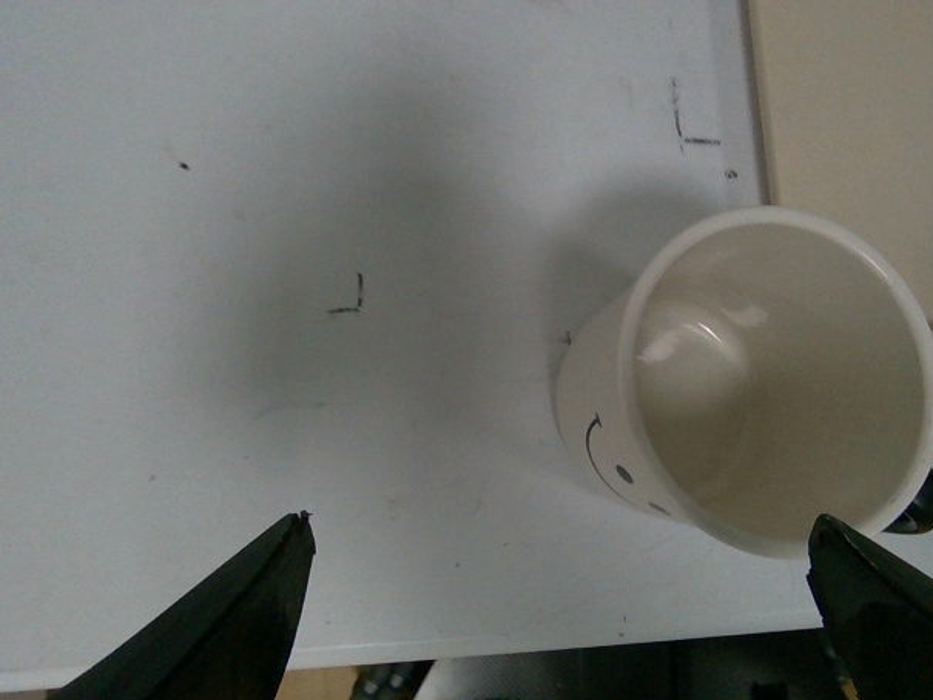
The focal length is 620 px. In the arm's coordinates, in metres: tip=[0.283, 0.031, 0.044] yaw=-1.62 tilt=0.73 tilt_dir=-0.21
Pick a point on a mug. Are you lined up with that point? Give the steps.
Mug: at (757, 380)
Going straight down, the gripper lands at: (461, 501)
Gap right in the image ≈ 0.114 m
Gap up in the image ≈ 0.049 m
Image right, in the arm's axes = (cos(yaw), sin(yaw)) = (cos(-1.62), sin(-1.62)) = (-0.049, -0.999)
Image up, in the arm's axes = (-sin(yaw), cos(yaw)) = (0.999, -0.049)
Move = gap right · image right + gap up · image up = 0.114 · (-0.049, -0.999) + 0.049 · (0.999, -0.049) = (0.043, -0.116) m
Target = tip + move = (0.283, 0.031) + (0.043, -0.116) = (0.326, -0.085) m
Distance to move = √(0.043² + (-0.116)²) = 0.124 m
Lined up (within 0.02 m)? 0.124 ≥ 0.02, so no
